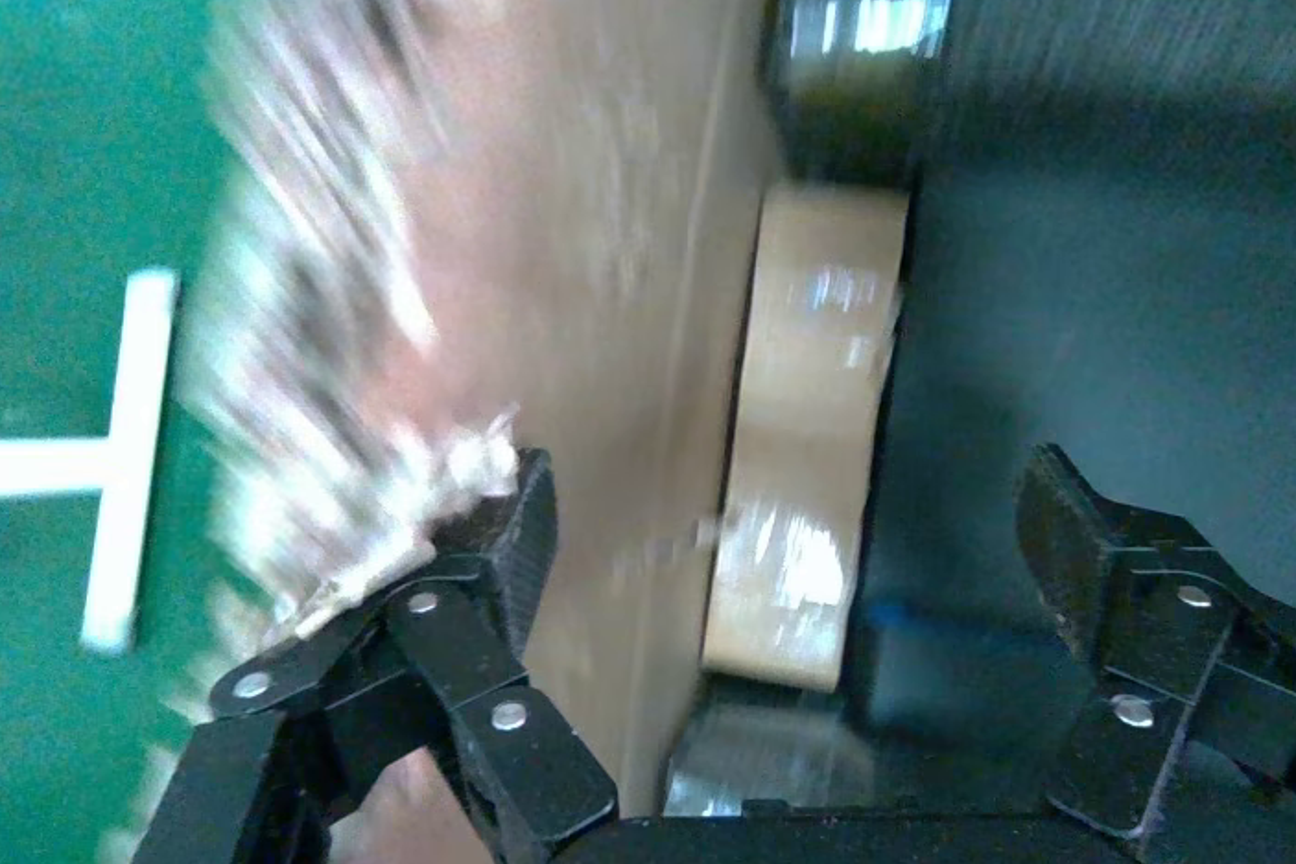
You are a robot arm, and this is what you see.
> Measure the width of the cardboard box seen at (806,448) from the image. Answer in centimetres. Number only.
5.2
> The cardboard box seen at (806,448) — real length, in centimetres? Number only.
18.9
> Tell me how far into the scene the cardboard box seen at (806,448) sits, measured from the camera. Answer in centimetres. Number only.
29.9
